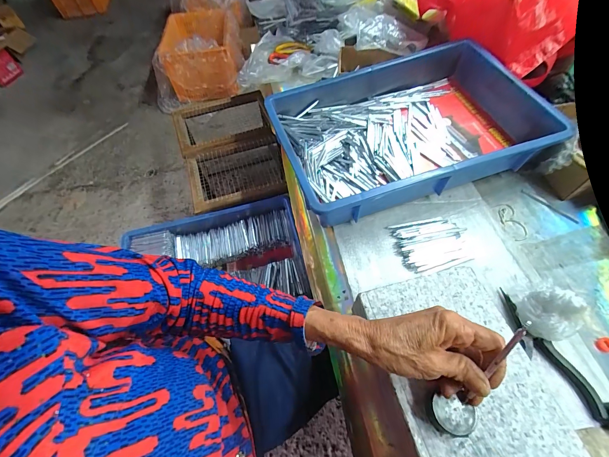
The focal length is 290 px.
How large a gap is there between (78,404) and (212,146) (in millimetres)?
873

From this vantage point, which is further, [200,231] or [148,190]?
[148,190]

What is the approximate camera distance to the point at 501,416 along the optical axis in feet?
0.866

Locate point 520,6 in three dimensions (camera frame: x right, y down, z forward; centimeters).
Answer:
(38.0, -39.0, 50.6)

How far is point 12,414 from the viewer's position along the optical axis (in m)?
0.138

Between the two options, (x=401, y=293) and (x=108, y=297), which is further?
(x=401, y=293)

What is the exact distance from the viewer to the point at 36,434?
5.71 inches

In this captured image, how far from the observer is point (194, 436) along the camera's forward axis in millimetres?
245

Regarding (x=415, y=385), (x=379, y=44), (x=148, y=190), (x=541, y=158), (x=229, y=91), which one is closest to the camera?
(x=415, y=385)

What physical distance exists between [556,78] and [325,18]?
1.843 ft

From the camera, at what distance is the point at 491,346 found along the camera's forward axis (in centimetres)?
22.7

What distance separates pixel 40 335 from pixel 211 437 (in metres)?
0.183

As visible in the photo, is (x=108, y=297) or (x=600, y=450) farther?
(x=600, y=450)

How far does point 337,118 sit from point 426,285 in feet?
1.222

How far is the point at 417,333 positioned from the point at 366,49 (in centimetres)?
61.3

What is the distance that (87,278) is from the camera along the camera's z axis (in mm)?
209

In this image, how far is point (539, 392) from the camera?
273 mm

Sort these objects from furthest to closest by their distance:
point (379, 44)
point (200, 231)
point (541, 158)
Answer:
point (200, 231) > point (379, 44) > point (541, 158)

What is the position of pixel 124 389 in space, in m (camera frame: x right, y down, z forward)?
(-0.128, 0.114, 0.203)

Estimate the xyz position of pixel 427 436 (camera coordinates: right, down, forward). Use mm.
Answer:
(110, 187, 258)

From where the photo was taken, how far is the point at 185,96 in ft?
5.609

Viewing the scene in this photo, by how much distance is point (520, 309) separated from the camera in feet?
1.183

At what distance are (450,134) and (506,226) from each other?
0.206 metres
